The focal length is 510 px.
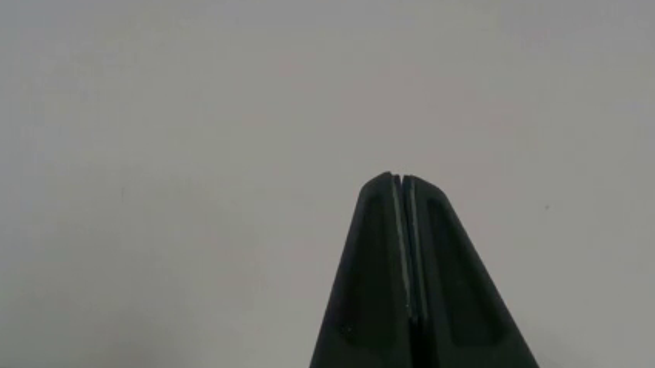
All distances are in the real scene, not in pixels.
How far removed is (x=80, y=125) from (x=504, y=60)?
1.104ft

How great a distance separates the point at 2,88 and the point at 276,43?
0.22 meters

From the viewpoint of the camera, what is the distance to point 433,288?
0.08 metres

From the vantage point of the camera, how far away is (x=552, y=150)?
1.129ft

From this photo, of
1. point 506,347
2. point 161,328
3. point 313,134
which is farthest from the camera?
point 313,134

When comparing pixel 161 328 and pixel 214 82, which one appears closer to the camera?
pixel 161 328

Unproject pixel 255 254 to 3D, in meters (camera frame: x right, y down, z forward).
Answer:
(-0.044, 0.044, 0.311)

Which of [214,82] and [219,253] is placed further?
[214,82]

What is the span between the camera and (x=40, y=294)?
306mm

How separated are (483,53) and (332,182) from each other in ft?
0.60

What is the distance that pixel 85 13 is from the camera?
1.608 feet

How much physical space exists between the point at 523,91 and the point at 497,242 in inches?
5.69

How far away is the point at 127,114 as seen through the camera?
1.305ft

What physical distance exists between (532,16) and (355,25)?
0.16 m

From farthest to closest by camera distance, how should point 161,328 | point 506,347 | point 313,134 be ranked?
1. point 313,134
2. point 161,328
3. point 506,347

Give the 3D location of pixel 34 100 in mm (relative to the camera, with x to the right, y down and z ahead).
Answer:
(-230, -65, 416)

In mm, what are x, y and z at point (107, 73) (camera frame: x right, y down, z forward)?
(-180, -91, 430)

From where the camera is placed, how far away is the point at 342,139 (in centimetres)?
36.6

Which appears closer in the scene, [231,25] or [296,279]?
[296,279]

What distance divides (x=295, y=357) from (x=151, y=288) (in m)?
0.10

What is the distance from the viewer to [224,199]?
1.115 feet

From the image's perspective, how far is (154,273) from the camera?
0.31m

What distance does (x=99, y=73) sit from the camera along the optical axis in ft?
1.41
